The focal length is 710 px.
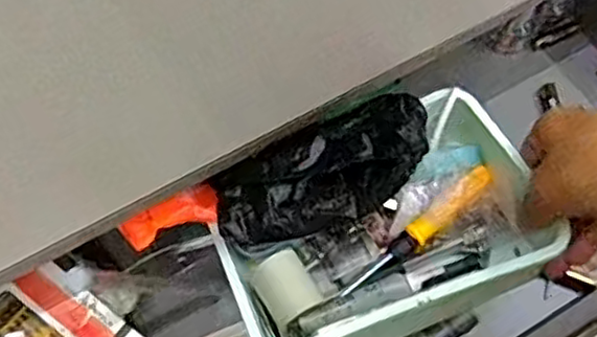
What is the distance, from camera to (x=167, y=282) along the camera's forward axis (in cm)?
58.7

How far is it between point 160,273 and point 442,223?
246mm

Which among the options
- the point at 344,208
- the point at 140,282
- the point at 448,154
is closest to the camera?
the point at 344,208

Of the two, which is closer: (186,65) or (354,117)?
(354,117)

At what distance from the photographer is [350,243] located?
48.8 cm

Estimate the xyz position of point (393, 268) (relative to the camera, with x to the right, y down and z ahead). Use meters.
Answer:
(0.064, 0.067, 0.476)

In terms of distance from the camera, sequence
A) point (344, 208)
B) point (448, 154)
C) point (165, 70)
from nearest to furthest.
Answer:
point (344, 208) < point (448, 154) < point (165, 70)

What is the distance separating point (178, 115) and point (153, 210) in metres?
0.242

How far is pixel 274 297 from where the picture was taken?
45.7cm

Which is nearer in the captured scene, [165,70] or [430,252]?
[430,252]

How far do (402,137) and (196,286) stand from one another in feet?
0.822

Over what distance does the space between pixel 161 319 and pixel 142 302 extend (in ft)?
0.067

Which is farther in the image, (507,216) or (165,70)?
(165,70)

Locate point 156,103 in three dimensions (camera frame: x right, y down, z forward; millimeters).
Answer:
(-143, -66, 707)

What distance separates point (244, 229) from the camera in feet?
1.501

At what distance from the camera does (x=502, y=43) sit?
0.736 meters

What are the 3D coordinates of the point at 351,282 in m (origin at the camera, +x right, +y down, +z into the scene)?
(0.036, 0.077, 0.478)

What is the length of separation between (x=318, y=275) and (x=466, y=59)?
349mm

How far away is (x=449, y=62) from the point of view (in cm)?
73.2

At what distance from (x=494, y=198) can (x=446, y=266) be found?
0.057m

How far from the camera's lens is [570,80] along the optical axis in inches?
28.97

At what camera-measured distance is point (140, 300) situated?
0.573m

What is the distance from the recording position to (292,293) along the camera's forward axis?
1.497 ft
